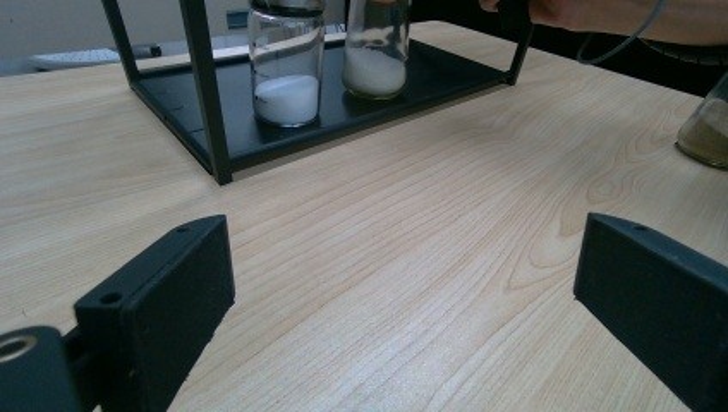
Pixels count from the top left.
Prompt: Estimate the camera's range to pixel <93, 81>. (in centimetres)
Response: Roughly 42.0 centimeters.

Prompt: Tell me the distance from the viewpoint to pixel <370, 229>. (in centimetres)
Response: Roughly 26.0 centimeters.

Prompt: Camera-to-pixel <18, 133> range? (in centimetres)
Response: Roughly 32.0 centimeters.

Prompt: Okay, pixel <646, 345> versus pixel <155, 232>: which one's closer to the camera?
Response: Pixel <646, 345>.

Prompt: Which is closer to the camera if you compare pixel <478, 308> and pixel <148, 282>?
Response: Pixel <148, 282>.

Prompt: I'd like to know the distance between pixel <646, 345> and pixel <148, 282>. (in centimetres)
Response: Roughly 9.8 centimeters.

